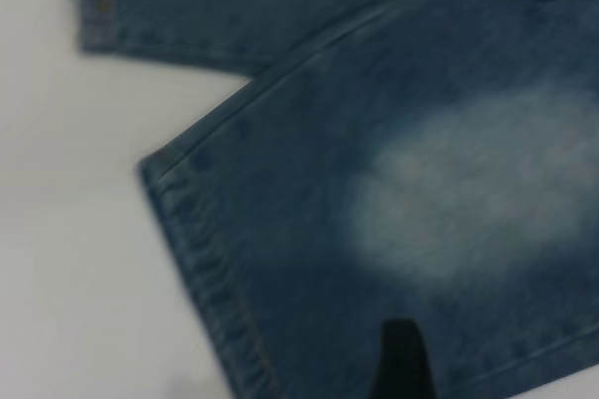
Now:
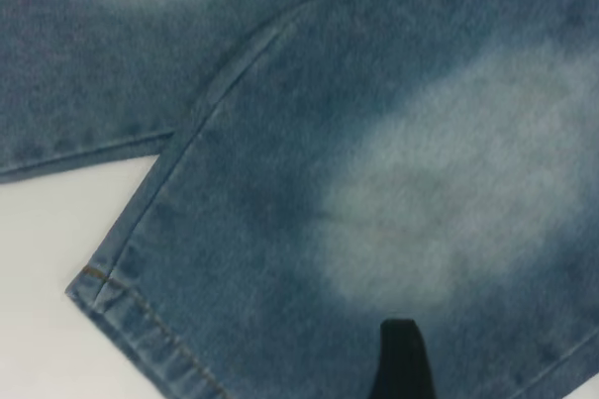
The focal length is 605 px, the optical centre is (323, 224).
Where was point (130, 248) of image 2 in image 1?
[205, 145]
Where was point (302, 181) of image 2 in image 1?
[363, 138]
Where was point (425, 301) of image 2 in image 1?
[431, 272]
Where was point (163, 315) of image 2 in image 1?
[209, 214]
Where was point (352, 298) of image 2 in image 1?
[372, 250]
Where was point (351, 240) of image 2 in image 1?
[386, 202]
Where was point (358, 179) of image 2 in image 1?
[408, 152]
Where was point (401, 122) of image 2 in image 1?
[457, 117]
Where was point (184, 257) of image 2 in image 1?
[246, 169]
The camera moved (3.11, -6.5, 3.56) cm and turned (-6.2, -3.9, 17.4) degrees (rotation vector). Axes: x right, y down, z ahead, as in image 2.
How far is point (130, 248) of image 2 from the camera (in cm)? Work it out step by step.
In image 1: (205, 145)
Lens distortion: small
Without the rotation = (205, 145) rotated by (6.2, 3.9, -17.4) degrees = (217, 113)
Disparity in y = 113 - 248 = -135 px
Pixels from centre = 113 - 224 = -111 px
Depth = (focal length * move down - pixels from centre * move ahead) / disparity = (605 * (-6.5) - (-111) * 3.56) / (-135) = (-3932.5 - (-395.16)) / (-135) = -3537.34 / (-135) = 26.2 cm
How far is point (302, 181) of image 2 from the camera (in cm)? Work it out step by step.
In image 1: (363, 138)
Lens distortion: small
Without the rotation = (363, 138) rotated by (6.2, 3.9, -17.4) degrees = (367, 56)
Disparity in y = 56 - 181 = -125 px
Pixels from centre = 56 - 224 = -168 px
Depth = (focal length * move down - pixels from centre * move ahead) / disparity = (605 * (-6.5) - (-168) * 3.56) / (-125) = (-3932.5 - (-598.08)) / (-125) = -3334.42 / (-125) = 26.7 cm
